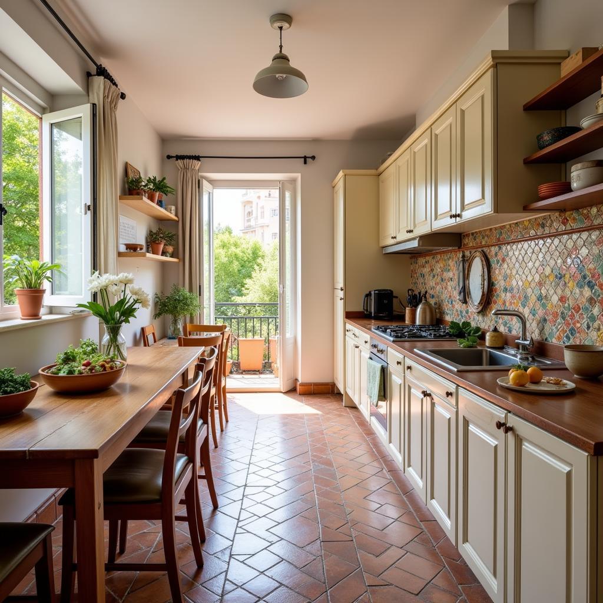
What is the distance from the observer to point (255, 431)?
3.88m

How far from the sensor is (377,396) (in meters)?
3.18

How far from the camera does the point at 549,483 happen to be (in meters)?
1.30

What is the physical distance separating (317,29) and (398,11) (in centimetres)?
50

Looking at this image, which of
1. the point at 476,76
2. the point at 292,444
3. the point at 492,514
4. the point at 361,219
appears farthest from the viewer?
the point at 361,219

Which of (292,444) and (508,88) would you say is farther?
(292,444)

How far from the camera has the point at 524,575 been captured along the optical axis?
142cm

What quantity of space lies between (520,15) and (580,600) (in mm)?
2774

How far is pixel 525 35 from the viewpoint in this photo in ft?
8.15

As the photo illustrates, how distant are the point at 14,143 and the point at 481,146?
2.56 metres

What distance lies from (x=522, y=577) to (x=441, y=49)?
3080mm

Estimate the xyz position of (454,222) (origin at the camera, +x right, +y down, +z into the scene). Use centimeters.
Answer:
(90, -47, 265)

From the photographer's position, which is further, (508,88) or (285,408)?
(285,408)

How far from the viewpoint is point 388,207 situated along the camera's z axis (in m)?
4.21

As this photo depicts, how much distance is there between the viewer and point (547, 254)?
91.0 inches

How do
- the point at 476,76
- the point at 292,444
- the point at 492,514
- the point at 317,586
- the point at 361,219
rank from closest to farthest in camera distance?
the point at 492,514, the point at 317,586, the point at 476,76, the point at 292,444, the point at 361,219

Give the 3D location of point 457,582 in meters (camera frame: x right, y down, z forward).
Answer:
(0.67, 1.21, 1.93)

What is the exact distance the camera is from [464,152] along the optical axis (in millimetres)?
2508

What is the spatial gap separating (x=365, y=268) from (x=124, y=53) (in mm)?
2750

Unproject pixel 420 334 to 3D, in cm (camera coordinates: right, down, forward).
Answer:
(83, 23, 314)

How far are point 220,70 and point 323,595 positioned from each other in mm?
3376

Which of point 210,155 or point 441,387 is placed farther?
point 210,155

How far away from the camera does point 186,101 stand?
3934 mm
